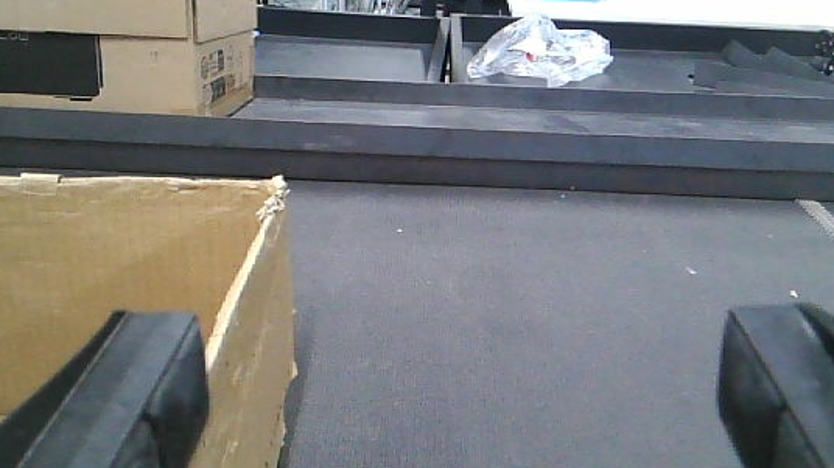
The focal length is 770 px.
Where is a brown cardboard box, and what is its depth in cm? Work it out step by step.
Pixel: (151, 75)
Edges: (104, 36), (106, 109)
Size in pixels = √((106 − 104)² + (109 − 36)²) = 73 px
Physical size ≈ 8.9 cm
Distance from the camera = focal length × physical size ÷ size in pixels = 770 × 8.9 ÷ 73 = 93.9 cm
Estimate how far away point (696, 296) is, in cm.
73.6
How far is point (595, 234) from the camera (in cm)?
83.7
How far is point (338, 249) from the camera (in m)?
0.786
